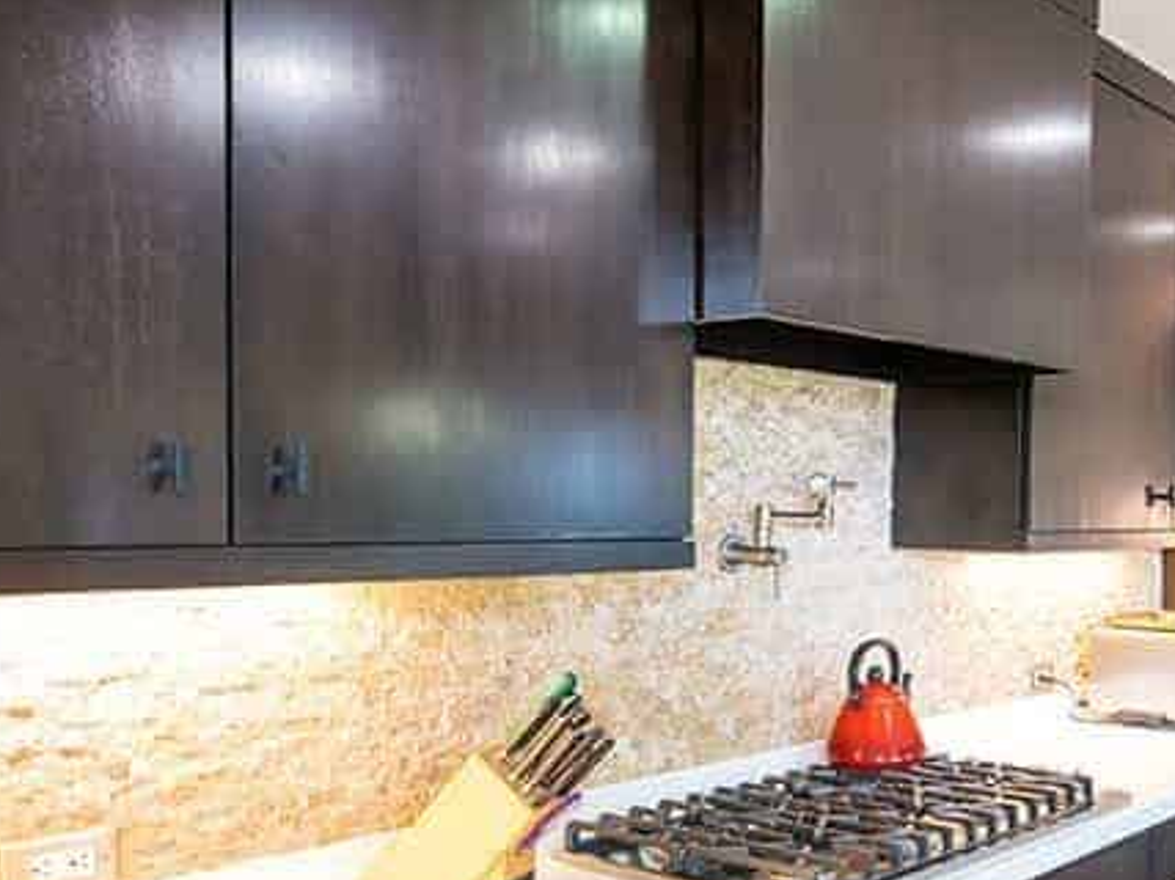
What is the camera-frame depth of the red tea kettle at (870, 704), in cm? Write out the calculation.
Edge pixels: (876, 636), (876, 771)
Physical size across the view: about 26.5 cm
Size in pixels = 771 - 636 = 135 px
Focal length: about 1340 px
Distance = focal length * physical size / size in pixels = 1340 * 26.5 / 135 = 263.0 cm
